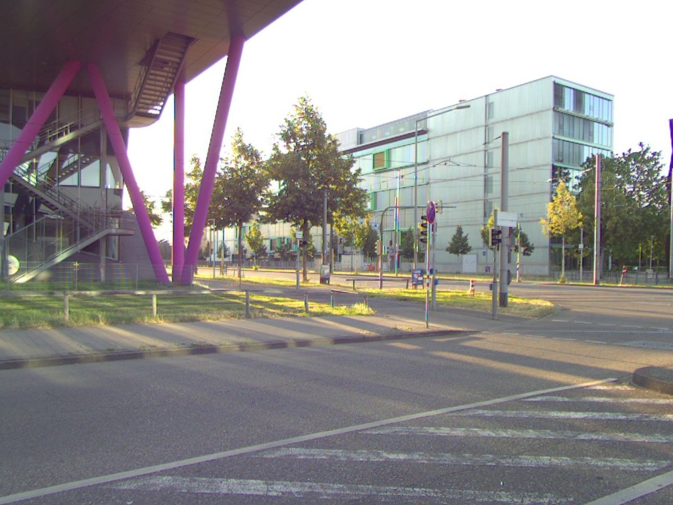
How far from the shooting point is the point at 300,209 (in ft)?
124

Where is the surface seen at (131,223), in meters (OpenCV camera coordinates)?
(-12.62, -1.69, 32.05)

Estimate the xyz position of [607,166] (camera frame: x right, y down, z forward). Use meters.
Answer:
(34.06, -10.39, 73.44)

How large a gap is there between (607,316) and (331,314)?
8.94 meters

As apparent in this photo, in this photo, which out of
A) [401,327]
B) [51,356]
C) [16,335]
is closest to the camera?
[51,356]

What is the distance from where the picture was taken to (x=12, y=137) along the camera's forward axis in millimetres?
26510

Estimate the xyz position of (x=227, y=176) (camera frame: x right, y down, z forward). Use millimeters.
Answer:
(-9932, -6611, 48242)

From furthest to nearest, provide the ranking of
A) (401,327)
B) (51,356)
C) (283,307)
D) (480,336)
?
(283,307), (401,327), (480,336), (51,356)

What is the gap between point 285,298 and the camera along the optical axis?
21.2 meters

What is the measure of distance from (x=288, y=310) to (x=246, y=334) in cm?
460

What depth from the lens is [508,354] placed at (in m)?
9.98

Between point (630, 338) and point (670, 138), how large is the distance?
65.9m

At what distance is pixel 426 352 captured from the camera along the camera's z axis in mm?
10061

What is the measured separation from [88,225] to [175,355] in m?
25.5

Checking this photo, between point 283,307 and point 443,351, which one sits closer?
point 443,351

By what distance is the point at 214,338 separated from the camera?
10516mm

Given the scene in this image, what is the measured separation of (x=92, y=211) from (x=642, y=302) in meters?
30.4

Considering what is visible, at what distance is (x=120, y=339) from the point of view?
9849mm

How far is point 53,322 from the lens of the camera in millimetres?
11421

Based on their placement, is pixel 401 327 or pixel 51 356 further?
pixel 401 327

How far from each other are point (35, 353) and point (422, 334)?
8.30 meters

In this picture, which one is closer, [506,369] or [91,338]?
[506,369]

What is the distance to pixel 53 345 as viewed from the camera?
8992 millimetres
